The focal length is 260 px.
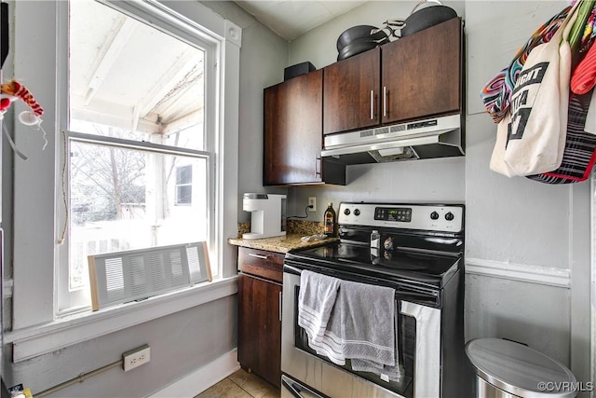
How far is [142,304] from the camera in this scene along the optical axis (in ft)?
4.66

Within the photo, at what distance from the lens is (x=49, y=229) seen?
1.18 meters

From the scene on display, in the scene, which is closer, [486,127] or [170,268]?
[486,127]

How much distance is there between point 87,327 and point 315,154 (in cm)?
159

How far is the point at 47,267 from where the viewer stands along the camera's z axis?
117 centimetres

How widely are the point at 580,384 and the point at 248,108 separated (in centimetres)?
238

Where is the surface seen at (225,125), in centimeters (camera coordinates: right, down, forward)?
(-52, -53, 190)

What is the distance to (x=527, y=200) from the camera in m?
1.18

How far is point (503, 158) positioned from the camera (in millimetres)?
1005

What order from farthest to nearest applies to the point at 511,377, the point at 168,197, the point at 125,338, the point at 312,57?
the point at 312,57
the point at 168,197
the point at 125,338
the point at 511,377

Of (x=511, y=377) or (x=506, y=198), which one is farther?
(x=506, y=198)

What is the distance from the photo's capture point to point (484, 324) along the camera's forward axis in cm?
126

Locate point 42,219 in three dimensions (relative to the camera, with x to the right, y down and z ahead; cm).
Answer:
(-114, 9, 117)

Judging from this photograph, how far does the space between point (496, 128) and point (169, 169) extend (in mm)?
1857

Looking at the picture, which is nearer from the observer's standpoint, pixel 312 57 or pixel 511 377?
pixel 511 377

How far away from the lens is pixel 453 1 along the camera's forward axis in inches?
63.8

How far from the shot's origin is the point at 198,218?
1859 millimetres

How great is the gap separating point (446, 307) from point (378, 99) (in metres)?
1.16

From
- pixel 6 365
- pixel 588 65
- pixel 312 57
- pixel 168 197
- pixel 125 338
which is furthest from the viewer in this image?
pixel 312 57

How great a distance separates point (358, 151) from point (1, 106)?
1.46m

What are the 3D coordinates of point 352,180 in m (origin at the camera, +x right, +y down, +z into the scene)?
(0.43, -0.15, 2.04)

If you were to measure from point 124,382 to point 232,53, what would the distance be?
2167 millimetres

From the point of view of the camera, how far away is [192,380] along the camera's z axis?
1674 millimetres
